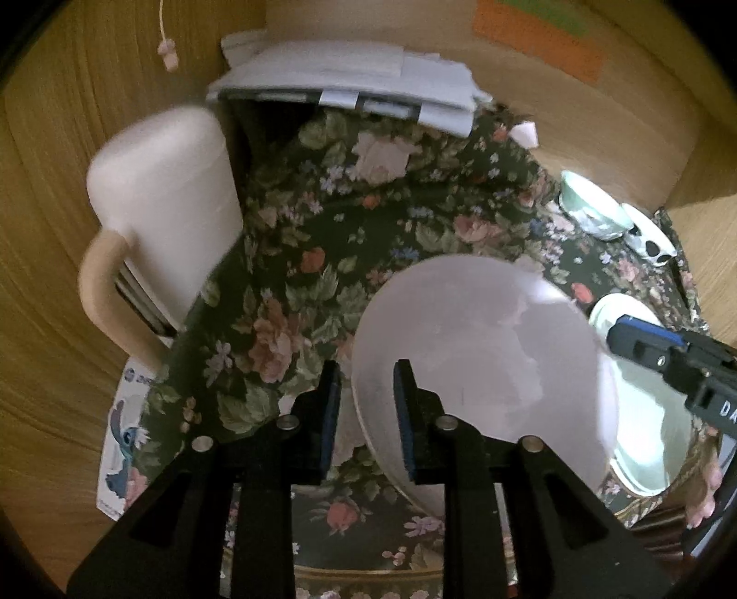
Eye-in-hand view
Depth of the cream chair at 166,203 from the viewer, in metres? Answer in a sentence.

The camera's distance to the cream chair at 166,203 comes out to 0.095 metres.

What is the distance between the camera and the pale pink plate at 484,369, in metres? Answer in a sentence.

Relative to the camera, the pale pink plate at 484,369 sits at a depth of 0.154 metres.

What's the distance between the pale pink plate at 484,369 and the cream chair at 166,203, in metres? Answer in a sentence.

A straight line from the pale pink plate at 484,369 to the cream chair at 166,203 would be 0.187 metres long.

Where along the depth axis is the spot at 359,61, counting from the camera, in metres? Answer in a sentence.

The spot at 359,61 has a depth from the camera of 0.178 metres.

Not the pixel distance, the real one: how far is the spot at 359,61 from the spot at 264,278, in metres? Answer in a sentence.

The Euclidean distance from the spot at 359,61 to the spot at 264,278 measures 0.199 metres.

